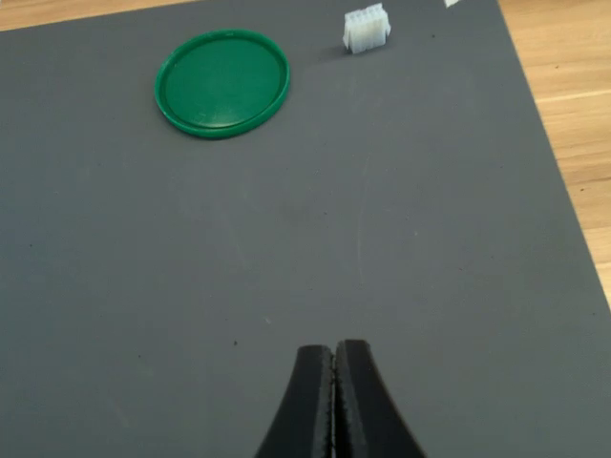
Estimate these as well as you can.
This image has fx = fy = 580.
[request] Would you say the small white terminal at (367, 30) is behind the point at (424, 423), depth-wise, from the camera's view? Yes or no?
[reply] yes
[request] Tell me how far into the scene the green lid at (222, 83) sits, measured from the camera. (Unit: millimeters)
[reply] Depth: 379 mm.
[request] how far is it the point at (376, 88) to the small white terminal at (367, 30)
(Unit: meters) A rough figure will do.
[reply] They're about 0.04 m apart.
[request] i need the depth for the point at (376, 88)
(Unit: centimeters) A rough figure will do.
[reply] The camera is 37 cm from the point at (376, 88).
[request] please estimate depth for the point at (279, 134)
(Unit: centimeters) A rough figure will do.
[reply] Roughly 36 cm.
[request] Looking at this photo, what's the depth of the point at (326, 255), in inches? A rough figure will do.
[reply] The depth is 12 in.
